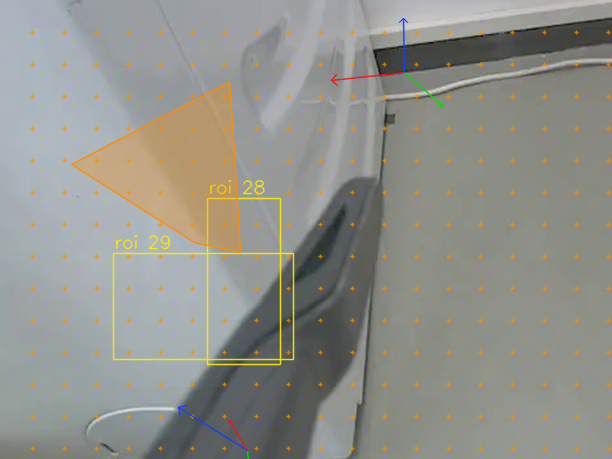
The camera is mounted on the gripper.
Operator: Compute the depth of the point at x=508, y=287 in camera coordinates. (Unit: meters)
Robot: 0.609 m.
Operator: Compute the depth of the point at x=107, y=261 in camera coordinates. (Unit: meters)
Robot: 0.354 m.
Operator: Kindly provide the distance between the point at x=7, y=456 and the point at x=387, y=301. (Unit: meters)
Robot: 0.315 m.
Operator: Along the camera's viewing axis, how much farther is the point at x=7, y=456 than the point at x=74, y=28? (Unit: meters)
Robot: 0.297 m.
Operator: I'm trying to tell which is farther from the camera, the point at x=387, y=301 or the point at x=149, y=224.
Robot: The point at x=387, y=301.
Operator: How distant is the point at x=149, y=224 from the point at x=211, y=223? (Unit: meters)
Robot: 0.027 m.
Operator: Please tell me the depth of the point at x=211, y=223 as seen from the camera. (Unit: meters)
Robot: 0.332 m.
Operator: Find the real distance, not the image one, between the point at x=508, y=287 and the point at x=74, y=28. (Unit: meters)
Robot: 0.467 m.
